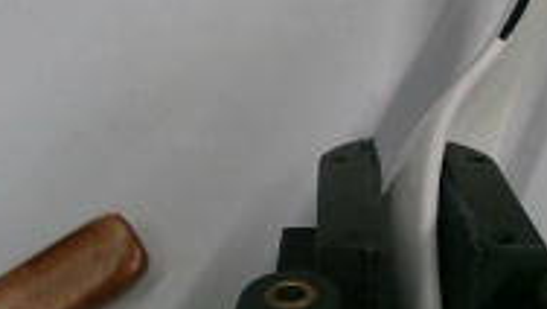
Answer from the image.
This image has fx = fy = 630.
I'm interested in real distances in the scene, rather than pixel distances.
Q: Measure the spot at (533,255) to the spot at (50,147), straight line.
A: 4.3 inches
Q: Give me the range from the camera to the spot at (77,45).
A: 6.3 inches
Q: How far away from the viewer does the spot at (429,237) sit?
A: 3.6 inches
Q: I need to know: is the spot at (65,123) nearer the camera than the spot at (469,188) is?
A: no
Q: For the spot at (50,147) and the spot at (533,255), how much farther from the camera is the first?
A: 2.9 inches
